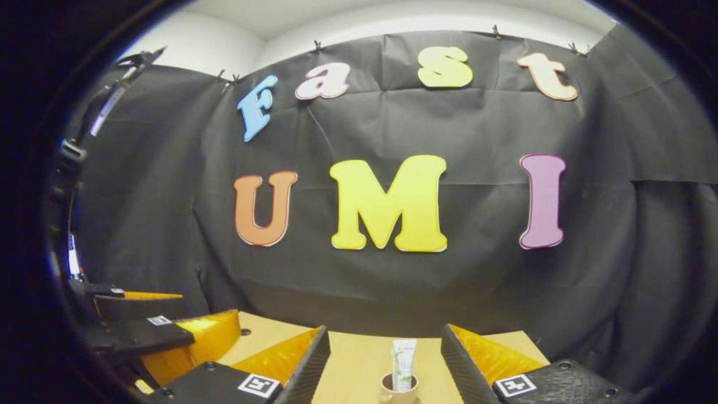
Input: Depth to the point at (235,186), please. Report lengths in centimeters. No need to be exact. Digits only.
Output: 85
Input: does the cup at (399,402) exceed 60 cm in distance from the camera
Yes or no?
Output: No
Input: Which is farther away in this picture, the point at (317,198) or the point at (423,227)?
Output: point at (317,198)
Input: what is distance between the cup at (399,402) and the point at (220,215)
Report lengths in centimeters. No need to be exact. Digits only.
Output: 95
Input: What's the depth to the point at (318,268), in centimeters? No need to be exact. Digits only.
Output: 68
